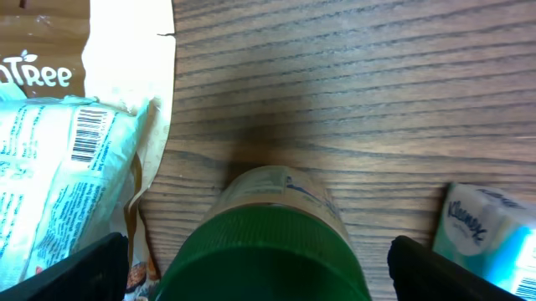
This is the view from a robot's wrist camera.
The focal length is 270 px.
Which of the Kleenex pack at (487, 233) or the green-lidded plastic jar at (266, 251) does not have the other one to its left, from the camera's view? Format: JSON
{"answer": "the green-lidded plastic jar"}
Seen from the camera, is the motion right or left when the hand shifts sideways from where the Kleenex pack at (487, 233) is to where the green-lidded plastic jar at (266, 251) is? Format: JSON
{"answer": "left"}
